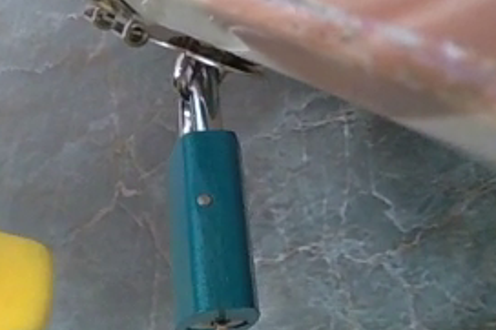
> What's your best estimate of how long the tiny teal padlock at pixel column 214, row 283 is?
around 0.037 m
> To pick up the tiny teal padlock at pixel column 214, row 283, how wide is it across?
Approximately 0.010 m.
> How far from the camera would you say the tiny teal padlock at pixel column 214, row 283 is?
That's 0.088 m.
